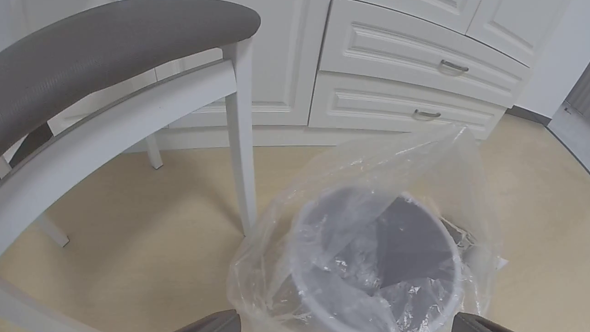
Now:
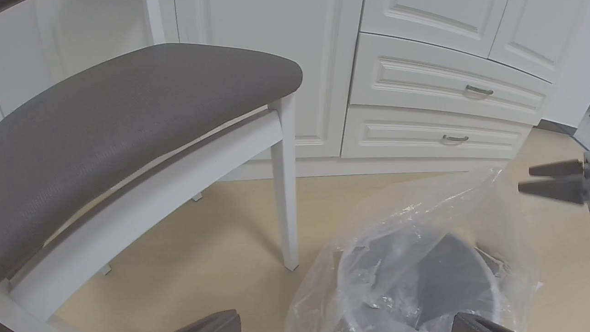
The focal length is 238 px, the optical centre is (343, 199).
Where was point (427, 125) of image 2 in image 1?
[399, 98]
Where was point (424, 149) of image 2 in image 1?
[395, 122]
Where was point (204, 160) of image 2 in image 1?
[148, 104]
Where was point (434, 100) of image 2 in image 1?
[406, 72]
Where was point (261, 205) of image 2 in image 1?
[224, 172]
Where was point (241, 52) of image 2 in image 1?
[201, 1]
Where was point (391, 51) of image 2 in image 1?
[365, 18]
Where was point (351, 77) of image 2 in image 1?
[322, 42]
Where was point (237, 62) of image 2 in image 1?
[193, 8]
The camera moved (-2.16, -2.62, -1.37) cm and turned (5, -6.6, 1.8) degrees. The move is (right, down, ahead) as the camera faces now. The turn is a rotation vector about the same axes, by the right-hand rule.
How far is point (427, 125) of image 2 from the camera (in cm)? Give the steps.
Same point in image 1: (399, 98)
Lens distortion: too large to triangulate
Depth by eye ≈ 70.2 cm
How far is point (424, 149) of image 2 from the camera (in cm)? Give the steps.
Same point in image 1: (395, 122)
Lens distortion: small
Corrected for the turn = (395, 122) rotated by (-5, 6.6, -1.8) degrees = (421, 140)
Parallax in y = 140 - 149 = -9 px, too small to triangulate
Depth by eye ≈ 77.4 cm
